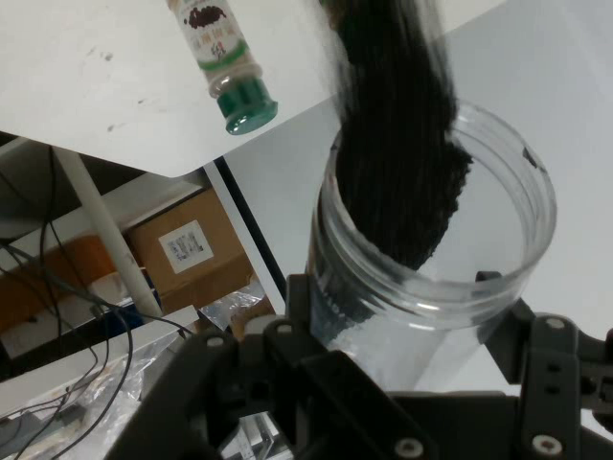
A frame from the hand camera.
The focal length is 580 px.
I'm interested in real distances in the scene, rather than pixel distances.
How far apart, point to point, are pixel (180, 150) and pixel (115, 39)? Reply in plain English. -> The direct distance between pixel (180, 150) and pixel (115, 39) works out to 31 cm.
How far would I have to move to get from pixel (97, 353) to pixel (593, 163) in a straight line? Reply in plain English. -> Between pixel (97, 353) and pixel (593, 163), the distance is 76 cm.
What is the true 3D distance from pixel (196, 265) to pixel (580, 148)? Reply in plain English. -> As the crow flies, pixel (196, 265) to pixel (580, 148) is 83 cm.
